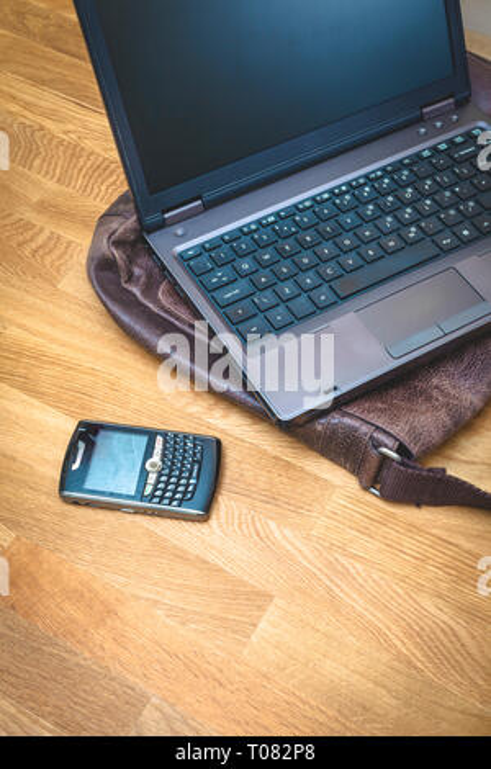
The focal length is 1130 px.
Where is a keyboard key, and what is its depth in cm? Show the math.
Location: (383, 269)
Edges: (334, 290), (436, 246)
Size in the image = √((436 − 334)² + (290 − 246)²) = 111 px
Real size ≈ 8.4 cm
Distance from the camera = focal length × real size ÷ size in the image = 1130 × 8.4 ÷ 111 = 85.5 cm
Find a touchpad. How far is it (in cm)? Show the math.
Location: (419, 310)
Edges: (372, 332), (472, 288)
Size in the image = √((472 − 372)² + (332 − 288)²) = 109 px
Real size ≈ 8.1 cm
Distance from the camera = focal length × real size ÷ size in the image = 1130 × 8.1 ÷ 109 = 84.0 cm
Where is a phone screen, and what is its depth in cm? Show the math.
Location: (117, 462)
Edges: (100, 491), (133, 432)
Size in the image = √((133 − 100)² + (491 − 432)²) = 68 px
Real size ≈ 5.0 cm
Distance from the camera = focal length × real size ÷ size in the image = 1130 × 5.0 ÷ 68 = 83.1 cm
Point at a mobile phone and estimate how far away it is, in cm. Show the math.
Location: (141, 470)
Edges: (63, 463), (216, 478)
Size in the image = √((216 − 63)² + (478 − 463)²) = 154 px
Real size ≈ 11.3 cm
Distance from the camera = focal length × real size ÷ size in the image = 1130 × 11.3 ÷ 154 = 82.9 cm
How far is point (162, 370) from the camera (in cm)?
87.9
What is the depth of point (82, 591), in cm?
80.1
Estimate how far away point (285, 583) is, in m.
0.800
